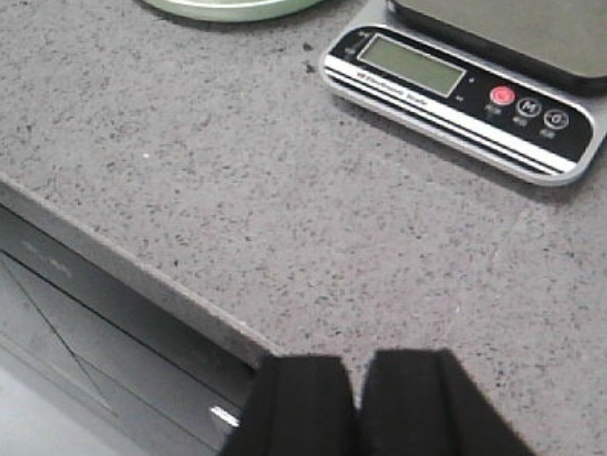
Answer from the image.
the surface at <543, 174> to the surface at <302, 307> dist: 12.9 centimeters
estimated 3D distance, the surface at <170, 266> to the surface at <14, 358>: 105.0 centimeters
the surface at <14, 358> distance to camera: 129.9 centimeters
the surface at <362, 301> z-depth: 34.1 centimeters
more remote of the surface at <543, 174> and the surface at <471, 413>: the surface at <543, 174>
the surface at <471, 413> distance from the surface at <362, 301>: 24.7 centimeters
